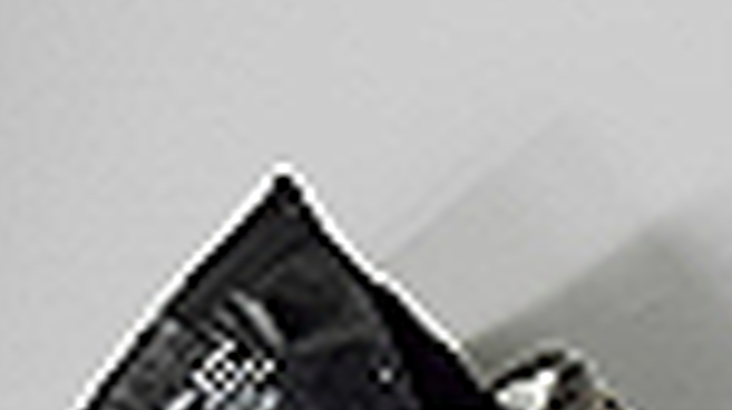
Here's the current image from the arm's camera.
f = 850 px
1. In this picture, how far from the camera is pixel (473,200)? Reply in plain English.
The estimated depth of pixel (473,200) from the camera is 45.5cm.
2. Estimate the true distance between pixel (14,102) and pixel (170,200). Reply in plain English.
The segment joining pixel (14,102) and pixel (170,200) has a length of 14.0cm.
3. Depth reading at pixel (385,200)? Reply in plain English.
From the lens, pixel (385,200) is about 48.8cm away.
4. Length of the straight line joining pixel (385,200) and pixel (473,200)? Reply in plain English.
The estimated distance from pixel (473,200) to pixel (385,200) is 5.7cm.
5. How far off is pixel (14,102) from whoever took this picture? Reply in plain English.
From the lens, pixel (14,102) is about 63.8cm away.
